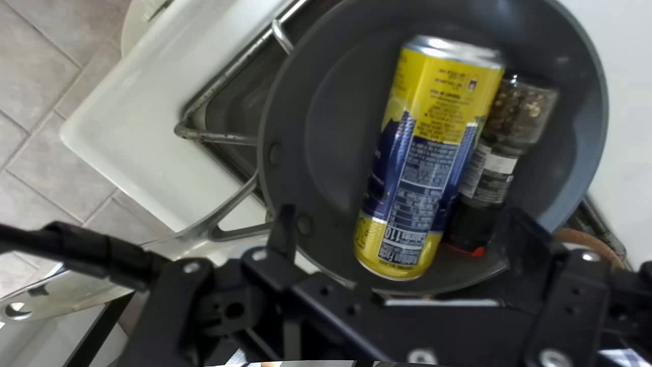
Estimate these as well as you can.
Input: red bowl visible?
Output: nope
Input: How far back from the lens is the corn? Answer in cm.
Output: can't see any corn
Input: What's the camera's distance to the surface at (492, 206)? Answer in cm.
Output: about 25.3 centimetres
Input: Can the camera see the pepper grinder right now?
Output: yep
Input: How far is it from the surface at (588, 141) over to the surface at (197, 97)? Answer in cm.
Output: about 26.9 centimetres
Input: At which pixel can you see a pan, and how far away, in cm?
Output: (333, 116), 26.0 centimetres
